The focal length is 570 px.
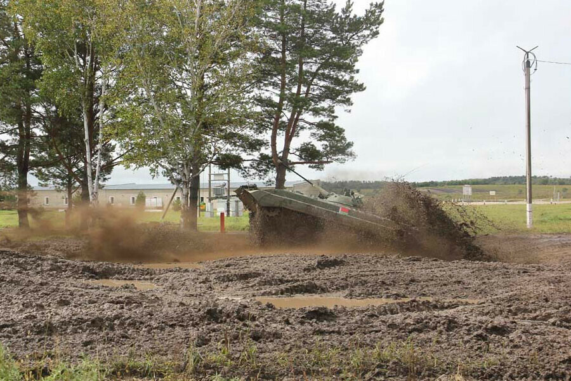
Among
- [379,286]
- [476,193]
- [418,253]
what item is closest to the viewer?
[379,286]

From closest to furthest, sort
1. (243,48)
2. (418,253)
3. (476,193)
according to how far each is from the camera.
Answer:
(418,253) < (243,48) < (476,193)

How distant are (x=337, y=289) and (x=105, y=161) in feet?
55.9

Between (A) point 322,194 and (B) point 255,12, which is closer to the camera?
(A) point 322,194

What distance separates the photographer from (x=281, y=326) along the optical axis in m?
6.21

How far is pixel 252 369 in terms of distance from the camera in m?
4.74

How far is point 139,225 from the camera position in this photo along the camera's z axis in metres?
16.0

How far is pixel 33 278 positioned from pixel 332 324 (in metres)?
5.93

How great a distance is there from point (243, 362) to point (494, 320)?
295 cm

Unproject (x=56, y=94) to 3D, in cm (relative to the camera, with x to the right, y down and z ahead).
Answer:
(-813, -339, 2023)

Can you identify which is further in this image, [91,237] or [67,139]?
[67,139]

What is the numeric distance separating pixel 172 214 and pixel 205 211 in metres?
4.26

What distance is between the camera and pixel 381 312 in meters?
6.94

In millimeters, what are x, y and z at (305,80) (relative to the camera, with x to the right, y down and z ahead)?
(809, -4456, 23094)

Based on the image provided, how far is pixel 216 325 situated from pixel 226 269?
211 inches

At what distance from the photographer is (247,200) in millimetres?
15227

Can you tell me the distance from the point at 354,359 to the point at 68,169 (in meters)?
19.9

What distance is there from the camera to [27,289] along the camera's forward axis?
8.52 meters

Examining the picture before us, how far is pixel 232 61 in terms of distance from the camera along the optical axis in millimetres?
20312

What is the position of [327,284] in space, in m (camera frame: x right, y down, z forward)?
(0.69, 1.57, 9.51)

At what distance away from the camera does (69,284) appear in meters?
9.34

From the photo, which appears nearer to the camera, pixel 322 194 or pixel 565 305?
pixel 565 305

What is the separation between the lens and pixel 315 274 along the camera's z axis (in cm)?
1058
